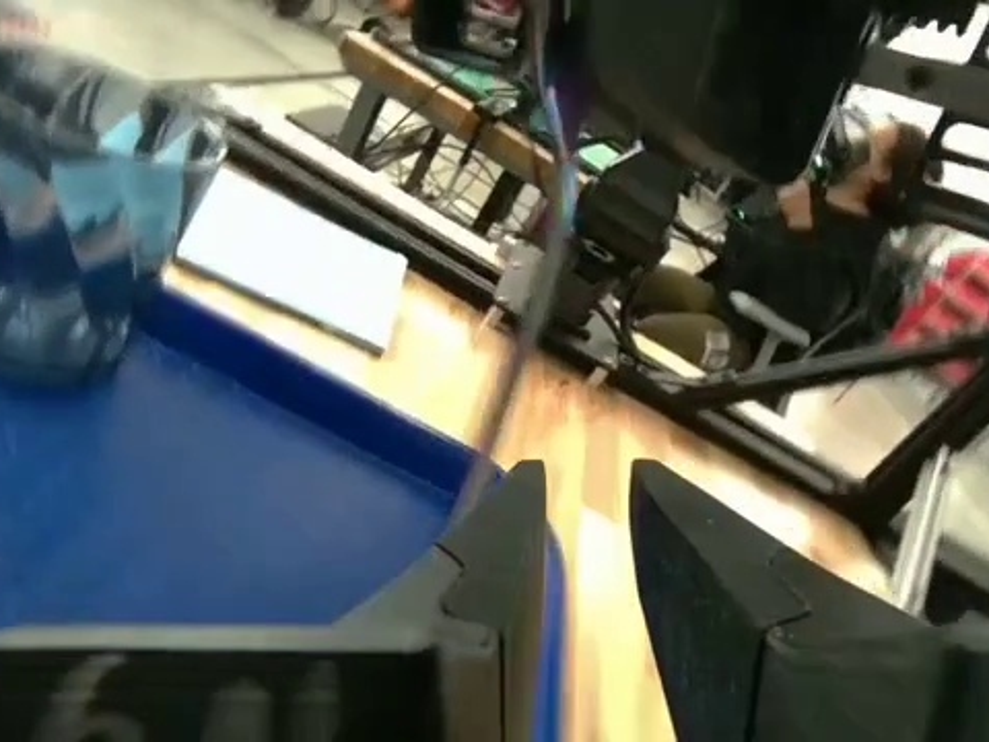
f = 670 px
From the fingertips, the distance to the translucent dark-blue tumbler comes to 0.237m.
